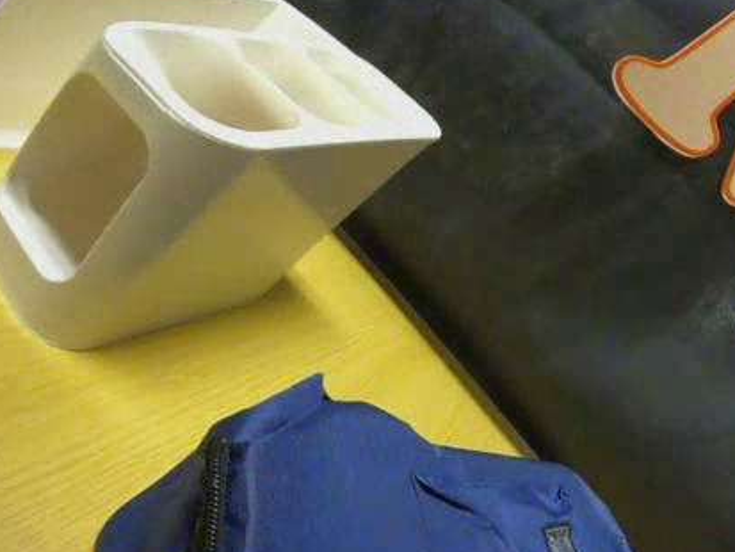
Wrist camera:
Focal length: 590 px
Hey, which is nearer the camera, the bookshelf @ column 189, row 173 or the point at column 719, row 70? The bookshelf @ column 189, row 173.
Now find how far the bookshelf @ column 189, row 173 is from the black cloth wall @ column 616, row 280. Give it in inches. About 18.6 in.
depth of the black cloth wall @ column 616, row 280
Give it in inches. About 21.7 in.
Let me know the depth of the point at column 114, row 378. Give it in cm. About 27.9 cm.
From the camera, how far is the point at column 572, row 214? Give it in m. About 0.557 m.
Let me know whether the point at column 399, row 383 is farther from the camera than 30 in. No.
